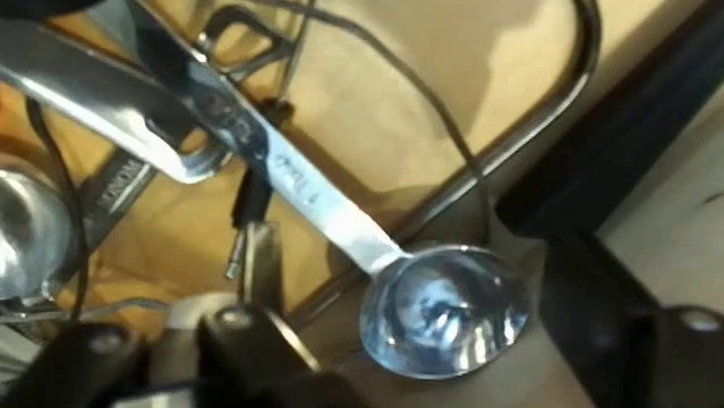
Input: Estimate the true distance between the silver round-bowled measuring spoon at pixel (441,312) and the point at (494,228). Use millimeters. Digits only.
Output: 24
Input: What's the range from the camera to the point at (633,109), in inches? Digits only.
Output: 7.0
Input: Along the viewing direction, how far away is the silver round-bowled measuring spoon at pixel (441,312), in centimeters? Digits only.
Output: 20.4
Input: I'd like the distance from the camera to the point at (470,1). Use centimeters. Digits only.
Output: 16.4
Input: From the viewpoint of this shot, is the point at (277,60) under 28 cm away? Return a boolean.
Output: true
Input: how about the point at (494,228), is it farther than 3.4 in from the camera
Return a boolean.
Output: true
